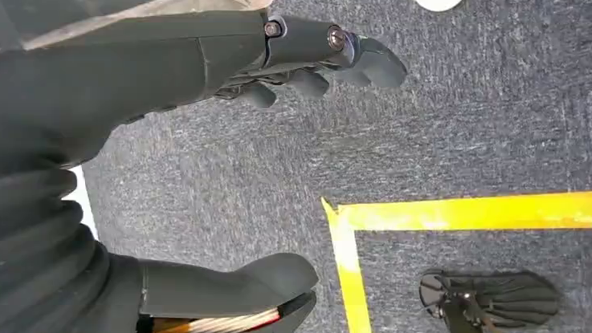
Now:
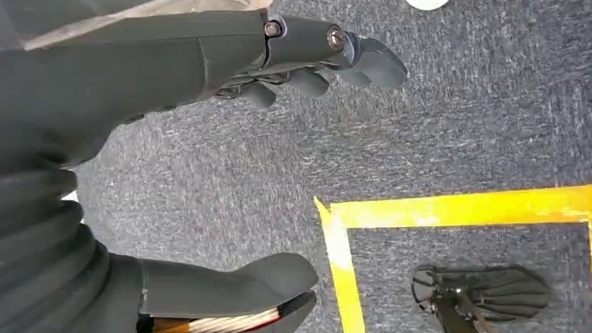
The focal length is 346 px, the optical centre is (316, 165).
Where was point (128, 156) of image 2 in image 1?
[138, 155]
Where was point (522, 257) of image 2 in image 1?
[533, 262]
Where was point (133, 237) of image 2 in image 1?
[142, 236]
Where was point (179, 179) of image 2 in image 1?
[187, 178]
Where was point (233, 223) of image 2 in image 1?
[240, 223]
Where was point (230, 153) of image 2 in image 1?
[239, 154]
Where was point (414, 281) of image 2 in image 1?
[421, 284]
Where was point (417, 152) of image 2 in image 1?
[426, 154]
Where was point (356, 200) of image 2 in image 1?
[363, 202]
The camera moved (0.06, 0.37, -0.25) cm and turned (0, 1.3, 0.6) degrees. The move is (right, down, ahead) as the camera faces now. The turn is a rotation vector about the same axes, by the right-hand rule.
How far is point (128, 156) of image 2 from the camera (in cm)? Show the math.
In image 1: (138, 155)
Lens distortion: small
With the camera's turn undone = (138, 155) rotated by (0, -1.3, -0.6) degrees = (128, 157)
Disparity in y = 157 - 156 = 1 px, too small to triangulate
Estimated depth ≈ 119.3 cm
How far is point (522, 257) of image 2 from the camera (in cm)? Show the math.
In image 1: (533, 262)
Lens distortion: small
With the camera's turn undone = (533, 262) rotated by (0, -1.3, -0.6) degrees = (523, 258)
Disparity in x = 523 - 522 = 1 px, too small to triangulate
Estimated depth ≈ 60.2 cm
